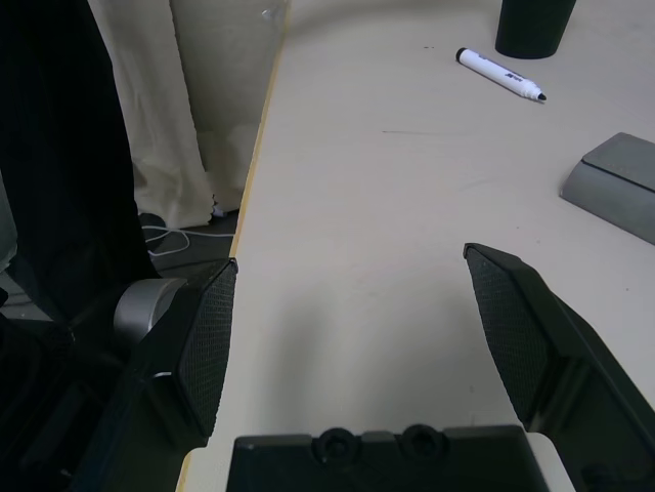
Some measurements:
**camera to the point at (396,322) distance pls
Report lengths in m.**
0.196

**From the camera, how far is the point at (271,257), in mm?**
234

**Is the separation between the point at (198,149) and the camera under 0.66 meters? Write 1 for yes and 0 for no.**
0

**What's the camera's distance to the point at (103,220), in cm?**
69.4

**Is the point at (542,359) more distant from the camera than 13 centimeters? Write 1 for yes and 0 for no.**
0

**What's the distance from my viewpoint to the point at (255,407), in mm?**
168

